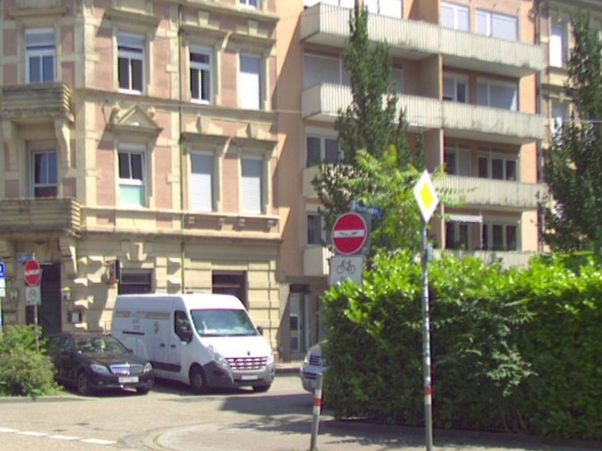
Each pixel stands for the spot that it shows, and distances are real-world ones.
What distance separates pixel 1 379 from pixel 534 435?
1177 cm

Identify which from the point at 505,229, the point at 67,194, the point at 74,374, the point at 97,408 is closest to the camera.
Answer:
the point at 97,408

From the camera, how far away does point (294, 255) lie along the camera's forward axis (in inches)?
1192

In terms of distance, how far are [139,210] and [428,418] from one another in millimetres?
17679

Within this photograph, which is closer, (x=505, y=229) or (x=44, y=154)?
(x=44, y=154)

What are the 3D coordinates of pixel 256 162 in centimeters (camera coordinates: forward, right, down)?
(3005, -164, -217)

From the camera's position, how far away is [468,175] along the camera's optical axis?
35.9 meters

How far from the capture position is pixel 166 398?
19.3 meters

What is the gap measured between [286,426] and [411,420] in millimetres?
2482

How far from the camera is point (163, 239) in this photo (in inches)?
1058

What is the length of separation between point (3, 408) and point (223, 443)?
8050mm

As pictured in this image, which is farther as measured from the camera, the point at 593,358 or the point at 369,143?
the point at 369,143

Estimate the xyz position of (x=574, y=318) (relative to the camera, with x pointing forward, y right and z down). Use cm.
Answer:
(1022, 313, 107)

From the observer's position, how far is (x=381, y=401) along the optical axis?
445 inches

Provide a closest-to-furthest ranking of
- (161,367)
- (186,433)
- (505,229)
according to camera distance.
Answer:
(186,433) < (161,367) < (505,229)

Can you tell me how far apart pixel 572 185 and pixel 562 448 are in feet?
77.8

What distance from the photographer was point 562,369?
1022cm

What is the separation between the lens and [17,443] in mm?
10760

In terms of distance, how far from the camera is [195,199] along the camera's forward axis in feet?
92.9

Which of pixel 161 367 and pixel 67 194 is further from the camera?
pixel 67 194

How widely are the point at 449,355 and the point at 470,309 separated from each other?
0.80 meters

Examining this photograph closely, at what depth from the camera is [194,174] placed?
28.5 m

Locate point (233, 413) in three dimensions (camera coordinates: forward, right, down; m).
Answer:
(15.16, -1.25, 3.37)
